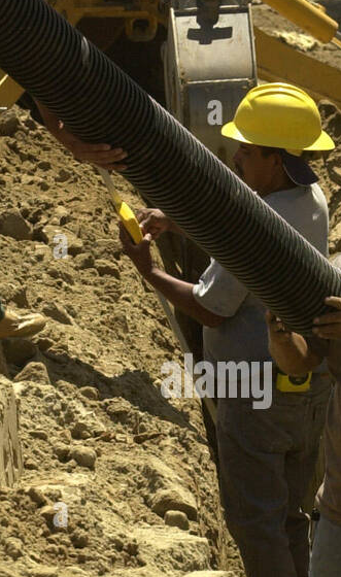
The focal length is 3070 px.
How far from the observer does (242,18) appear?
15.1 metres

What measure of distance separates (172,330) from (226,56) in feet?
4.84

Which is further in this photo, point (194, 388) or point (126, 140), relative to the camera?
point (194, 388)

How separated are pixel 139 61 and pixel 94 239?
4514 millimetres

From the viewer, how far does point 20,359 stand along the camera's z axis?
1106cm

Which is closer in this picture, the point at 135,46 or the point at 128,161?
the point at 128,161

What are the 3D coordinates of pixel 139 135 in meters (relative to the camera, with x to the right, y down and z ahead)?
(-0.09, -0.44, 8.96)

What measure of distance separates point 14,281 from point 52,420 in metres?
2.39

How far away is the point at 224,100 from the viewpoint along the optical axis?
14.6 metres

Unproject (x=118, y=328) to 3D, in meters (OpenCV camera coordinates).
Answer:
(-0.22, 0.17, 12.92)

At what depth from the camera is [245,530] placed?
39.9 feet

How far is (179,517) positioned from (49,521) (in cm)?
110

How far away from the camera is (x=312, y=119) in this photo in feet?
37.7

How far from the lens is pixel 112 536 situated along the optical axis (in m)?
8.68

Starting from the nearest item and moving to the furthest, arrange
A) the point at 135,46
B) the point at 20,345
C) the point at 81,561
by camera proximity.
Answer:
the point at 81,561 < the point at 20,345 < the point at 135,46

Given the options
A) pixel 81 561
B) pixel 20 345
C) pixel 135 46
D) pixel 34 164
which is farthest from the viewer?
pixel 135 46

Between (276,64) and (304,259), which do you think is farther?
(276,64)

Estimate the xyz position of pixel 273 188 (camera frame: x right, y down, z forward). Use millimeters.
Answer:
(390, -379, 11627)

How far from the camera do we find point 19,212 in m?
14.0

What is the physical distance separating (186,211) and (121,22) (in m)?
8.55

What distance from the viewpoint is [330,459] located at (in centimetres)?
1017

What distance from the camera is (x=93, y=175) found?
51.8ft

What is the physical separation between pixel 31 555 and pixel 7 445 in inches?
40.7
